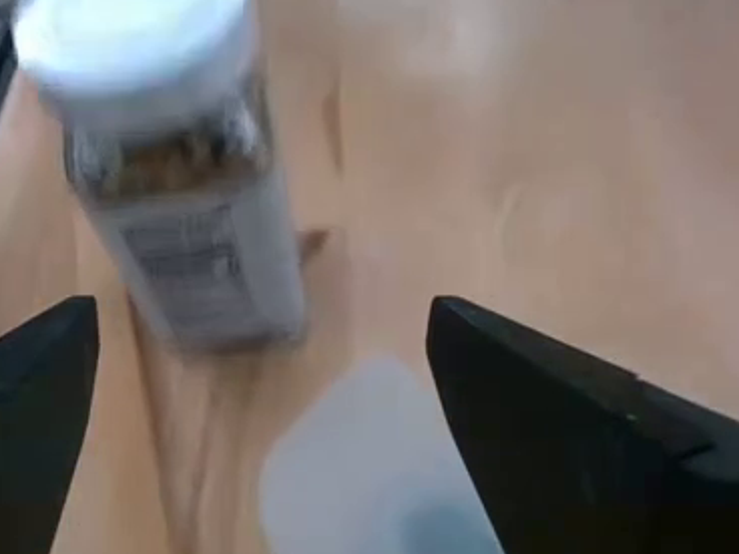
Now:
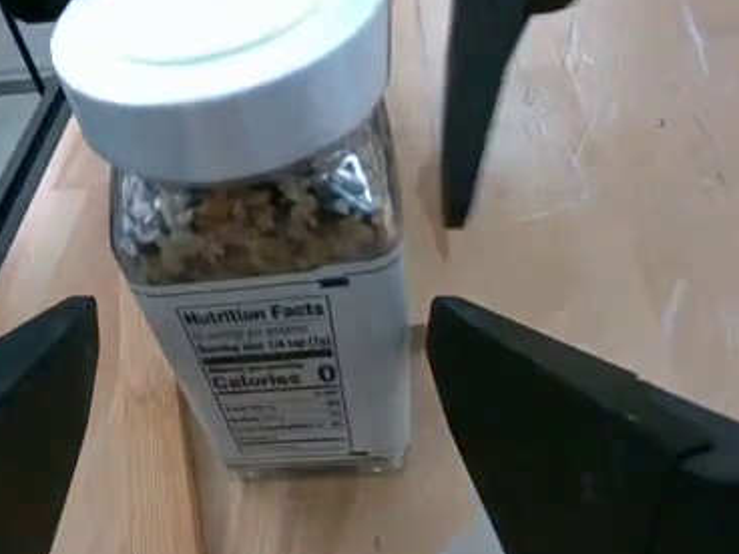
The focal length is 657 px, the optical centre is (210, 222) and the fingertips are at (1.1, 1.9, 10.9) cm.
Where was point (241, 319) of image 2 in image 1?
[166, 230]
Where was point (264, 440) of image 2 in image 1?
[191, 322]
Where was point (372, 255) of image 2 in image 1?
[255, 178]
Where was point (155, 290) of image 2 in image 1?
[102, 213]
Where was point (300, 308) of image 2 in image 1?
[207, 219]
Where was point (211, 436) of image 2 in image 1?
[152, 320]
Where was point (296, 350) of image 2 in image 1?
[208, 250]
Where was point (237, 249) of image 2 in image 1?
[158, 181]
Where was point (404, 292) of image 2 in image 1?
[284, 204]
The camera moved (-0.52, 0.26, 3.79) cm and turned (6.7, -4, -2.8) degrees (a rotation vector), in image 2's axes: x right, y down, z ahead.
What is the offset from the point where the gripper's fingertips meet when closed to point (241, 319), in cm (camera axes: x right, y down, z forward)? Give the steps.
Match in image 1: (166, 230)
Lens distortion: small
Without the rotation = (166, 230) rotated by (-6.7, 4, 2.8) degrees = (210, 306)
Parallax in x = 210 - 241 = -31 px
Pixels from centre = 210 - 210 = 0 px
Depth = (focal length * move right - pixels from centre * move ahead) / parallax = (657 * (-0.52) - 0 * 3.79) / (-31) = (-341.64 - 0) / (-31) = -341.64 / (-31) = 11.0 cm
Right of the camera = (x - centre x) * depth / focal length = (241 - 210) * 11.0 / 657 = 0.5 cm
Down from the camera = (y - centre y) * depth / focal length = (319 - 222) * 11.0 / 657 = 1.6 cm
Offset = (right, down, depth) - fingertips = (0.5, 1.6, 11.0) - (1.1, 1.9, 10.9) = (-0.6, -0.3, 0.1) cm
Between the fingers? yes
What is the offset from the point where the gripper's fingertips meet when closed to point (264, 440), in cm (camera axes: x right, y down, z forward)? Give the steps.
Match in image 1: (191, 322)
Lens distortion: small
Without the rotation = (191, 322) rotated by (-6.7, 4, 2.8) degrees = (230, 402)
Parallax in y = 402 - 440 = -38 px
Pixels from centre = 402 - 222 = 180 px
Depth = (focal length * move down - pixels from centre * move ahead) / parallax = (657 * 0.26 - 180 * 3.79) / (-38) = (170.82 - 682.2) / (-38) = -511.38 / (-38) = 13.5 cm
Right of the camera = (x - centre x) * depth / focal length = (264 - 210) * 13.5 / 657 = 1.1 cm
Down from the camera = (y - centre y) * depth / focal length = (440 - 222) * 13.5 / 657 = 4.5 cm
Offset = (right, down, depth) - fingertips = (1.1, 4.5, 13.5) - (1.1, 1.9, 10.9) = (0.0, 2.6, 2.6) cm
Between the fingers? no
